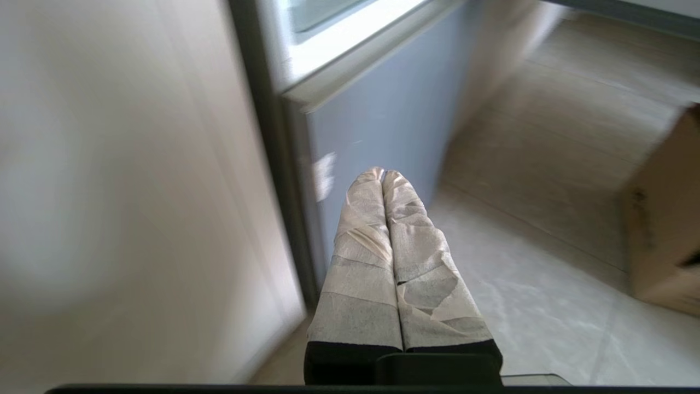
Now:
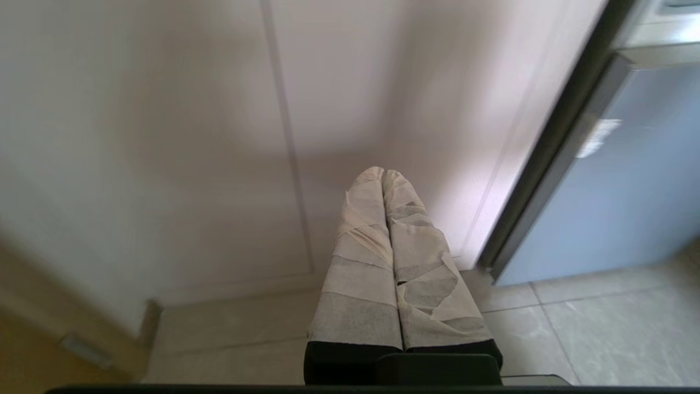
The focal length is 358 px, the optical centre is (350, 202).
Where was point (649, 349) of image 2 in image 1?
[627, 352]
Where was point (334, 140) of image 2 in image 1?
hidden
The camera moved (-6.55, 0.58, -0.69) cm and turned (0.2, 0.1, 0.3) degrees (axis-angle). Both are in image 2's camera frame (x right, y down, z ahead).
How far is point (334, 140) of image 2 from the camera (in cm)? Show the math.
Same point in image 1: hidden, so can't triangulate
Depth ≈ 68.3 cm
